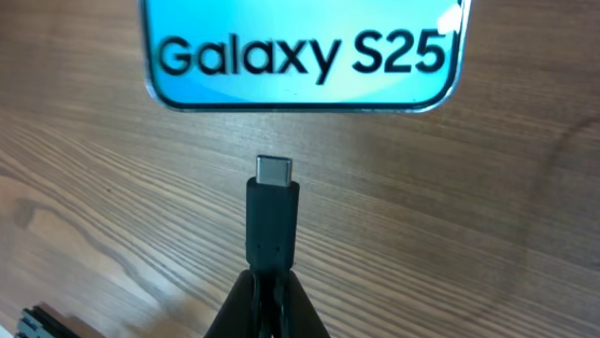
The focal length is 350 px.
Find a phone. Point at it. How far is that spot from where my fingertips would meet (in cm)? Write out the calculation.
Where the fingertips would meet: pixel (267, 286), depth ≈ 9.5 cm
Phone: pixel (273, 37), depth ≈ 7.4 cm
Ahead = object depth - fingertip depth = 7.4 - 9.5 = -2.1 cm
Right of the fingertips ≈ 0.1 cm
Down from the fingertips ≈ -6.1 cm
Straight-line distance = sqrt(ahead^2 + right^2 + down^2) = sqrt((-2.1)^2 + 0.1^2 + (-6.1)^2) = 6.5 cm
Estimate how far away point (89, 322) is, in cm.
42.3
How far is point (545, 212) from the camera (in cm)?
25.5
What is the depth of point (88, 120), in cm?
47.4
